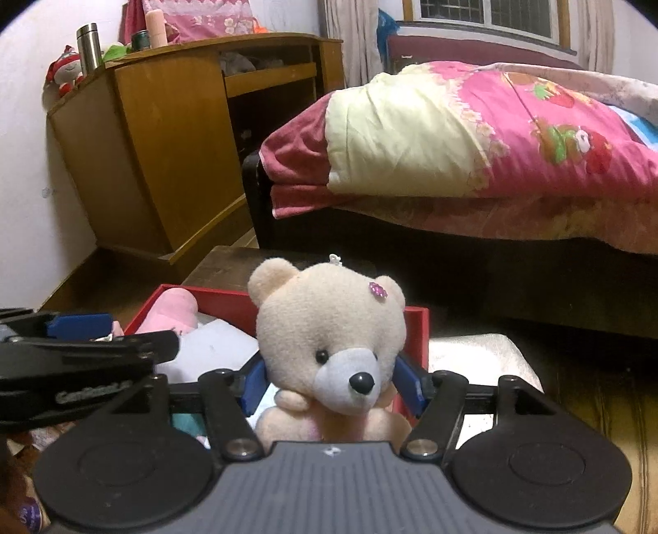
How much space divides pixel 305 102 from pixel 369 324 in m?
1.410

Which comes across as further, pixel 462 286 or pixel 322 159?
pixel 462 286

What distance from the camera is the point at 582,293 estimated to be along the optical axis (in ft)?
1.098

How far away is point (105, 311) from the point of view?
0.754 metres

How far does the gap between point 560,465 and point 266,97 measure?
151.6 centimetres

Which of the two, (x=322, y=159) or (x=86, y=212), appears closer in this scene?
(x=322, y=159)

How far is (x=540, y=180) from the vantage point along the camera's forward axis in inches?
10.07

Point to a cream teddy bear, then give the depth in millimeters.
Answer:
(329, 329), 119 millimeters

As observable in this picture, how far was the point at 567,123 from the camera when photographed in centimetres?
23.6

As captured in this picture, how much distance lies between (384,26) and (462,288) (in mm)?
2595

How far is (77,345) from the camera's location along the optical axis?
0.090m

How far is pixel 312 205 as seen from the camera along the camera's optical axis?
391 millimetres

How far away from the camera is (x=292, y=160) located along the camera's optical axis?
379 millimetres

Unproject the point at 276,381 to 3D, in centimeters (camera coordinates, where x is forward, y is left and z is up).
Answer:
(12.0, 2.3, -4.0)

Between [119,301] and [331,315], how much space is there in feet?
3.065

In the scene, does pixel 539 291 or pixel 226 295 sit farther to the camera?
pixel 539 291

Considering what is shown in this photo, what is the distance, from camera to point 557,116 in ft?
0.801

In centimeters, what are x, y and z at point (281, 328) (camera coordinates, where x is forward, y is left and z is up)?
(12.1, 2.0, -1.7)
